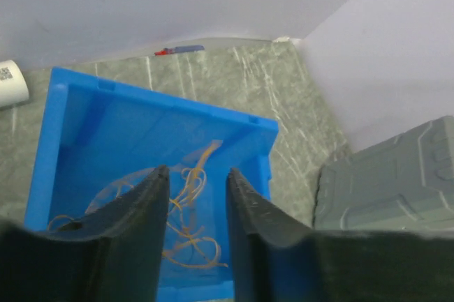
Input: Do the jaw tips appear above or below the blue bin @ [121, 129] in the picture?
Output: Below.
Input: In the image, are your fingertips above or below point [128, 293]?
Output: Above.
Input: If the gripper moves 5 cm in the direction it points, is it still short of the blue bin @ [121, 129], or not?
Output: Yes.
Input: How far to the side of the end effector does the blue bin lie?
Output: Left: 7.6 cm.
